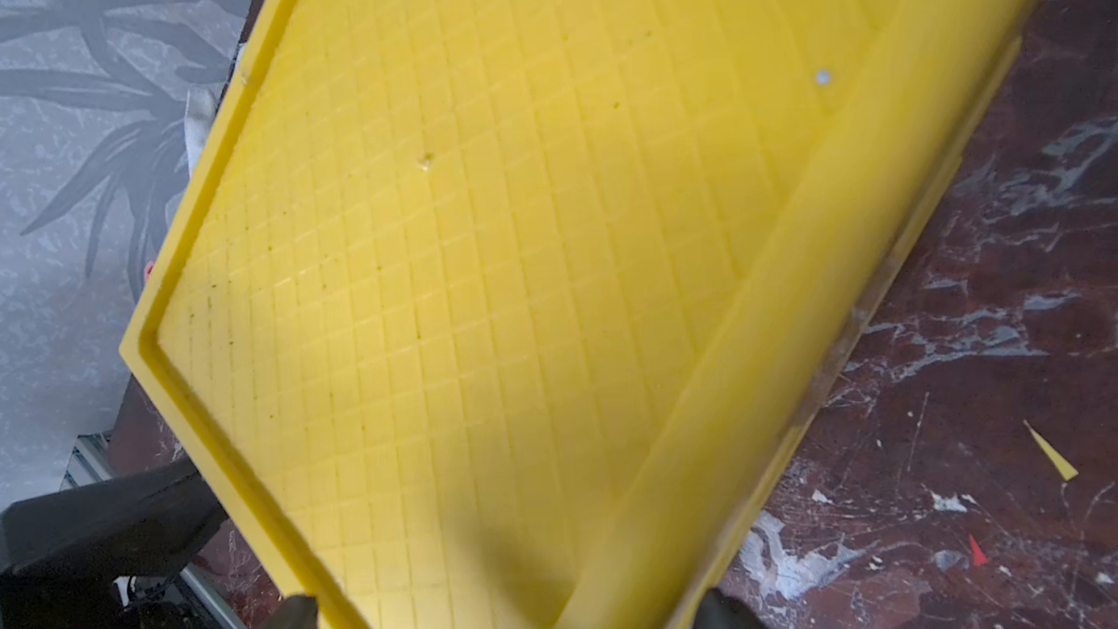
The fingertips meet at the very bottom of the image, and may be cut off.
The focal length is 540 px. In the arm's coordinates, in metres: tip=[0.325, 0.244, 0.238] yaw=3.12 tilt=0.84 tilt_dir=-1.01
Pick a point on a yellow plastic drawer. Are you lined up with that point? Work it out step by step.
Yellow plastic drawer: at (624, 64)
Spot straight below the gripper: (541, 601)
Error right in the image: about 0.021 m
Error up in the image: about 0.098 m
Image right, in the arm's axes = (cos(yaw), sin(yaw)) = (cos(3.12), sin(3.12)) = (-1.000, 0.022)
Image up, in the arm's axes = (-sin(yaw), cos(yaw)) = (-0.022, -1.000)
Move = error right * image right + error up * image up = 0.021 * (-1.000, 0.022) + 0.098 * (-0.022, -1.000) = (-0.023, -0.098) m
New position = tip + move = (0.325, 0.244) + (-0.023, -0.098) = (0.302, 0.146) m
Length of the move = sqrt((-0.023)^2 + (-0.098)^2) = 0.101 m
Lined up (within 0.02 m)? 0.101 >= 0.02, so no
